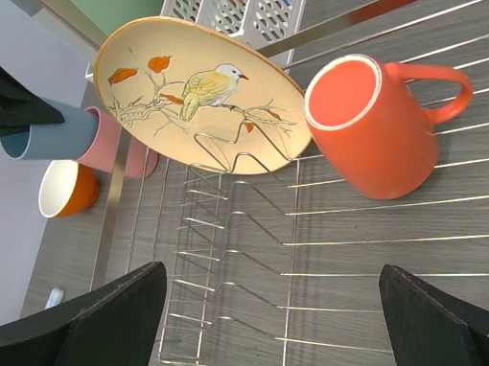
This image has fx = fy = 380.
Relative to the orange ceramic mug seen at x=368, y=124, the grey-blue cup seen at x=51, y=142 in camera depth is farther.
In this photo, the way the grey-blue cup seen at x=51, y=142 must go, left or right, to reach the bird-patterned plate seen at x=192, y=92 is right.
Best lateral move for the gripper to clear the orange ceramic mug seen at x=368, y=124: left.
